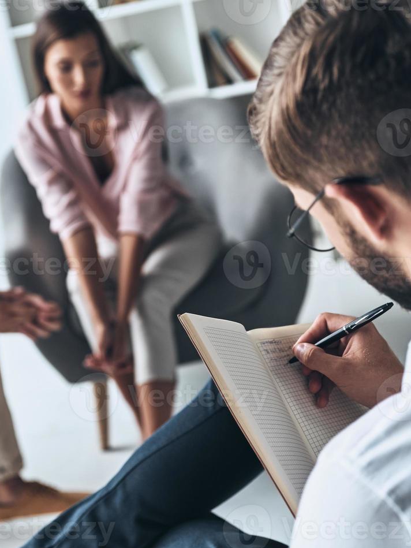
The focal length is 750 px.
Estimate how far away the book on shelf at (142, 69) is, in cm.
253.3
